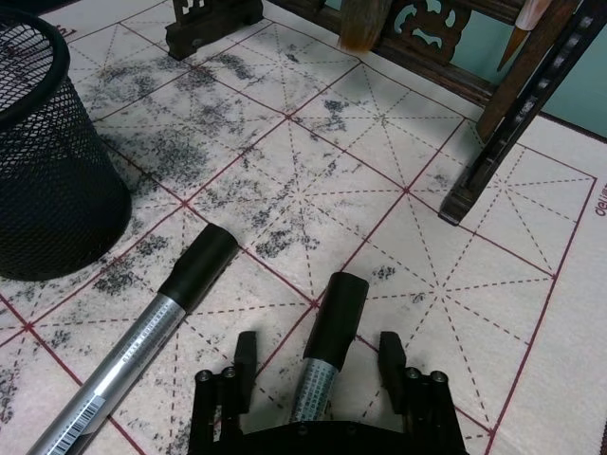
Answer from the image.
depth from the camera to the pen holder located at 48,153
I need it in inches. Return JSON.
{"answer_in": 5.9}
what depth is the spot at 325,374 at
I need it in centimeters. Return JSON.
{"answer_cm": 16.3}
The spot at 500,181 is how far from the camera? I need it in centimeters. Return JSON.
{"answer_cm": 25.4}
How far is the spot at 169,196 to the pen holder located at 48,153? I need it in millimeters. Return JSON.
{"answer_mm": 81}
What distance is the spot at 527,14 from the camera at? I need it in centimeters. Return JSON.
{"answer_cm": 17.0}
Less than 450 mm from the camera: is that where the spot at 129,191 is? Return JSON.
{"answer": true}
